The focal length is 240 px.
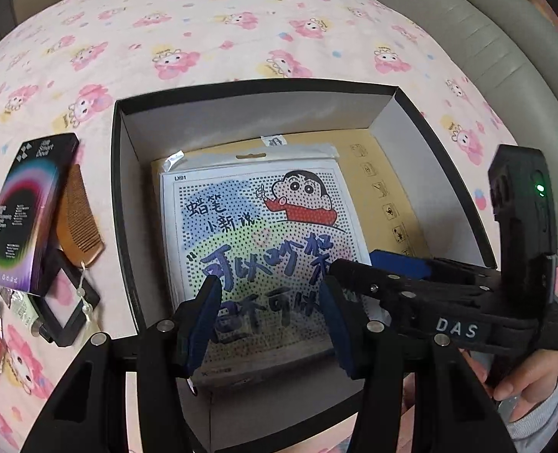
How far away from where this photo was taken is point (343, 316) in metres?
0.084

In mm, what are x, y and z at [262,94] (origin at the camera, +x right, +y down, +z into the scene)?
(-13, -113, 179)

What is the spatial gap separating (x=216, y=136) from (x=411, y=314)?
0.687ft

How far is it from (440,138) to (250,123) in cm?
30.4

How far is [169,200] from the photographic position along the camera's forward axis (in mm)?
178

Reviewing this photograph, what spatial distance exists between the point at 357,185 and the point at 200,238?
17.8 cm

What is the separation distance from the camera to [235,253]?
179 millimetres

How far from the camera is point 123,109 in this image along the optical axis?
0.132 meters

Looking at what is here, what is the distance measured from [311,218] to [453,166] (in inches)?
6.76

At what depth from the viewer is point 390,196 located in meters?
0.265

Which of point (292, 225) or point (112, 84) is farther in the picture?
point (112, 84)

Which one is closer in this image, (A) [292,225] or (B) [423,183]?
(A) [292,225]

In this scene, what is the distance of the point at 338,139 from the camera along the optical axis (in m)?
0.272

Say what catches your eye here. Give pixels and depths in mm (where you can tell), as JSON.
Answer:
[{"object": "clear bag", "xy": [254, 239]}, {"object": "black box", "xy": [116, 186], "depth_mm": 111}, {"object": "wooden comb", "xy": [80, 216], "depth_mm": 171}, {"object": "grey padded headboard", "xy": [500, 48]}, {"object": "dark iridescent box", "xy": [24, 216]}, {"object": "yellow envelope", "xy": [385, 178], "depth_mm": 272}]

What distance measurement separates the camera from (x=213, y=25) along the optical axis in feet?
1.068

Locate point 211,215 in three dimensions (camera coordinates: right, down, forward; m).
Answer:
(-0.053, -0.008, 0.183)

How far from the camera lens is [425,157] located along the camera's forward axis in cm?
22.9

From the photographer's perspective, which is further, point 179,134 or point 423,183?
point 423,183
